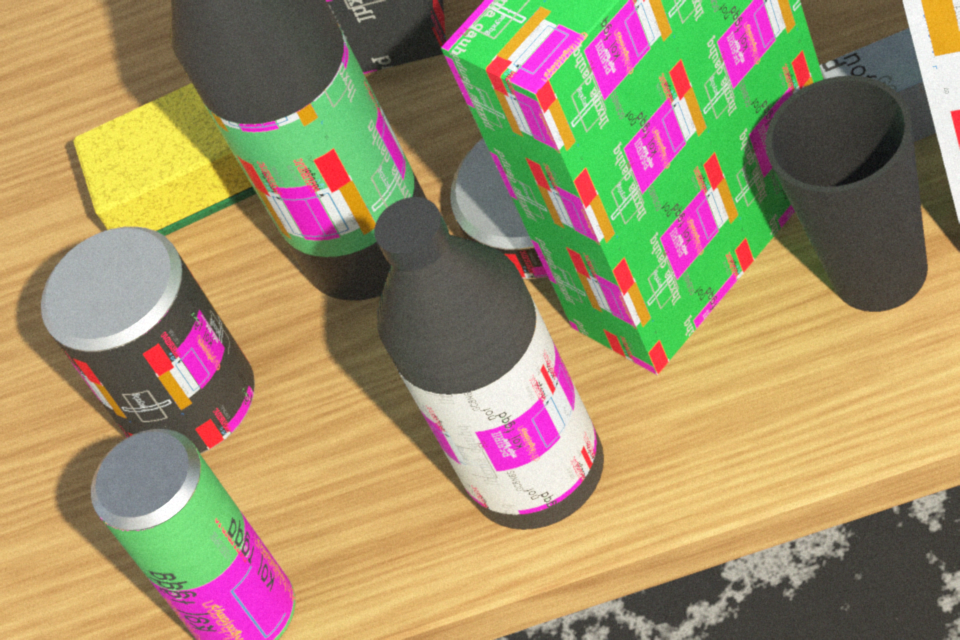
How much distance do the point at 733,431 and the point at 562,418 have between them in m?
0.10

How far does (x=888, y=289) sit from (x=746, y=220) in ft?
0.27

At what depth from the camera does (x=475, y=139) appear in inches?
57.11

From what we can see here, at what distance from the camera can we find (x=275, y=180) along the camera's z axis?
52.44 inches

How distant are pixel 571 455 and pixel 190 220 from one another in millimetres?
308

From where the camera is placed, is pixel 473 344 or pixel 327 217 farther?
pixel 327 217

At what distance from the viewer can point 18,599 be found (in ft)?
4.48

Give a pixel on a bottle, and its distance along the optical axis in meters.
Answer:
[484, 371], 1.194 meters

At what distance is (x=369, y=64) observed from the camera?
149.5 cm

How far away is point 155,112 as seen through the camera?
147.5 cm

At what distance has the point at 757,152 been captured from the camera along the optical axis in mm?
1309

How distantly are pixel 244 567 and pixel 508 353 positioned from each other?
16.9 cm

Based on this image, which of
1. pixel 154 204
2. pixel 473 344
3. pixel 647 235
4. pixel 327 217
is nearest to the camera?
pixel 473 344

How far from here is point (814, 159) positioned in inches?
50.61

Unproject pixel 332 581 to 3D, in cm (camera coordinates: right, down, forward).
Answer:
(-7.2, 12.7, 131.5)

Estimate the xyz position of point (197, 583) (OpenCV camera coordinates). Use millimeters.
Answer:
(-130, 121, 1242)

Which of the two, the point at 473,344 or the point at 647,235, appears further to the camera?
the point at 647,235

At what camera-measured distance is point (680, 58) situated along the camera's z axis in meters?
1.23
